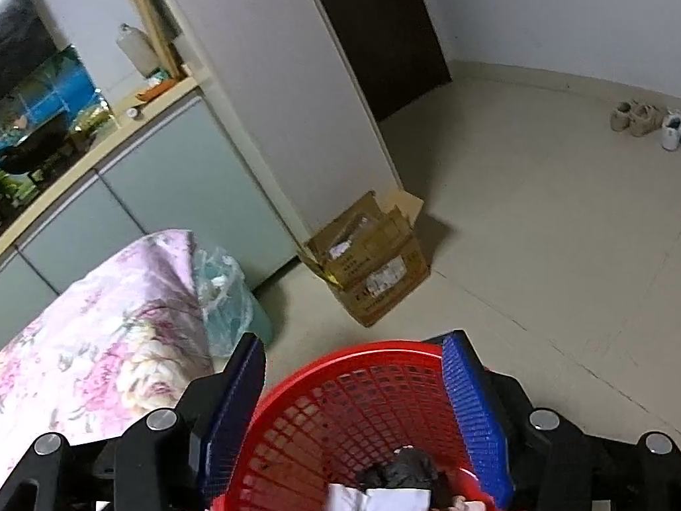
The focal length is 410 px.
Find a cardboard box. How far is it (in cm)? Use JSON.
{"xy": [366, 254], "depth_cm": 104.8}
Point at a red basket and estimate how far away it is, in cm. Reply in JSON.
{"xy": [348, 410], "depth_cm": 29.3}
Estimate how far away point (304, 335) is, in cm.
122.0
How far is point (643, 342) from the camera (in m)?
0.753
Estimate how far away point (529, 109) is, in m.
1.654
